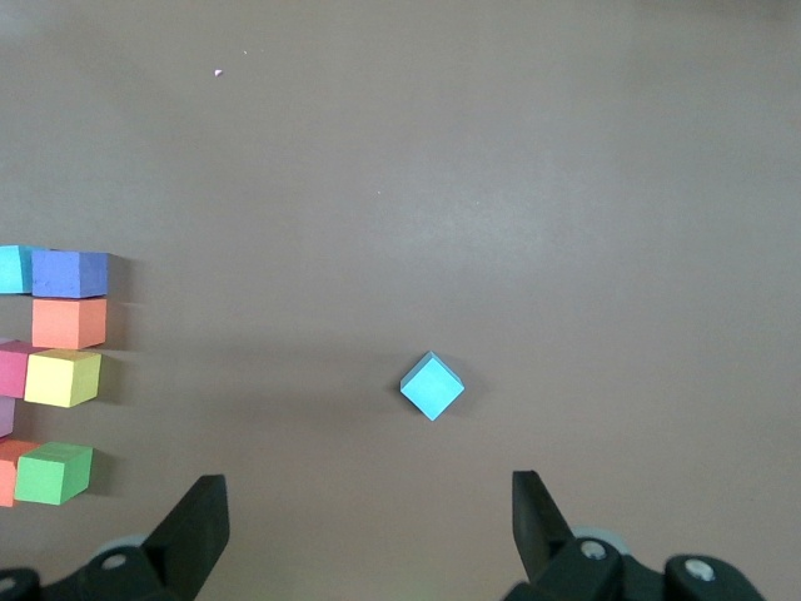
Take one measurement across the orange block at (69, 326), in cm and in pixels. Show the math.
Real size: about 6.4 cm
Opposite edges: (69, 299), (69, 348)
Size in the image = 348 - 299 = 49 px
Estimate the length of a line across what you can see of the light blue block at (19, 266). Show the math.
Real size: about 6.1 cm
Opposite edges: (19, 246), (19, 293)
Size in the image = 293 - 246 = 47 px
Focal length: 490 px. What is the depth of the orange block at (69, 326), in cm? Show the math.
Depth = focal length * real size / size in the image = 490 * 6.4 / 49 = 64.0 cm
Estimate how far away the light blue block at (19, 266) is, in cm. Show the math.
Depth = focal length * real size / size in the image = 490 * 6.1 / 47 = 63.6 cm
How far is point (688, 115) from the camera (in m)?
0.657
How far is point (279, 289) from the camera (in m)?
0.675
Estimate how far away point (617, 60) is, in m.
0.652
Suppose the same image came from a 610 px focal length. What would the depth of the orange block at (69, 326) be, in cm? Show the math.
Depth = focal length * real size / size in the image = 610 * 6.4 / 49 = 79.7 cm
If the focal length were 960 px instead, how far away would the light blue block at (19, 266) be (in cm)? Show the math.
Depth = focal length * real size / size in the image = 960 * 6.1 / 47 = 124.6 cm
